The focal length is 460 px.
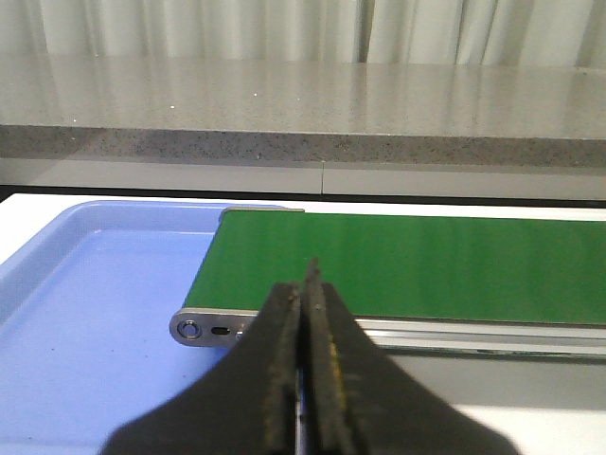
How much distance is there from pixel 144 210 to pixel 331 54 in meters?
0.768

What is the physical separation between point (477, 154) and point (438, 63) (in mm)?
617

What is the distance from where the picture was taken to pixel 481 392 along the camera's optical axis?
13.31 inches

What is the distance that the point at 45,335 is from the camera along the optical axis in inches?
14.76

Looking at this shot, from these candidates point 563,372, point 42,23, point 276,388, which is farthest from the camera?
point 42,23

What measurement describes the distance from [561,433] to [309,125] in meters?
0.435

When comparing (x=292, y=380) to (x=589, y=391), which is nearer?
(x=292, y=380)

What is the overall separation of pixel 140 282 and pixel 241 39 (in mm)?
841

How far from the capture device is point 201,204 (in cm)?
54.0

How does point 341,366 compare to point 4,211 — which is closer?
point 341,366

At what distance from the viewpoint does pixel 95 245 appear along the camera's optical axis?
1.668 ft

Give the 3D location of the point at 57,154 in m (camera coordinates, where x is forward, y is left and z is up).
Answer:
(0.612, 0.322, 0.068)

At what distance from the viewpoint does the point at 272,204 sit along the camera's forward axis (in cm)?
61.9

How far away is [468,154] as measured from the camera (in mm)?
594

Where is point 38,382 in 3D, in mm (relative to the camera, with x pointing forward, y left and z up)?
(330, 188, -124)

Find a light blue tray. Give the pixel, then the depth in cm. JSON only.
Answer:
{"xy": [86, 314], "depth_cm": 40.0}

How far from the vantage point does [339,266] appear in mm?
357

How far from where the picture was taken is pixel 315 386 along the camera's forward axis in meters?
0.080
